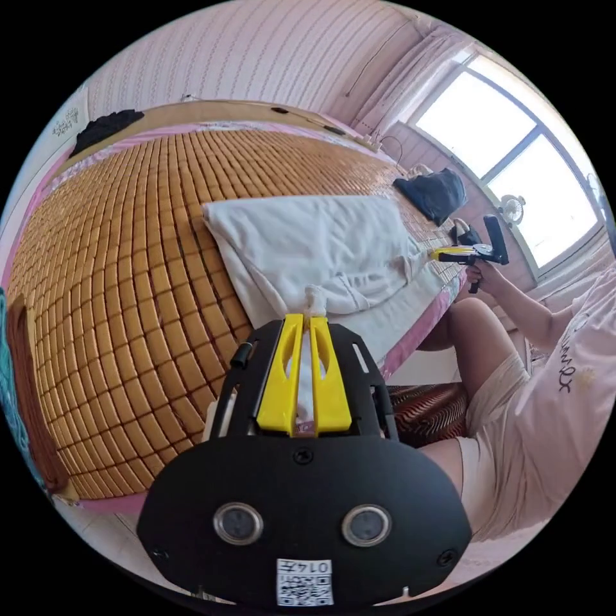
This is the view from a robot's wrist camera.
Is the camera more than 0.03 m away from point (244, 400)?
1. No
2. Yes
2
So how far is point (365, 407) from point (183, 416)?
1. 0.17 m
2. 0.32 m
1
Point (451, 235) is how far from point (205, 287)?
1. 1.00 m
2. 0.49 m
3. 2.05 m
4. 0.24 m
1
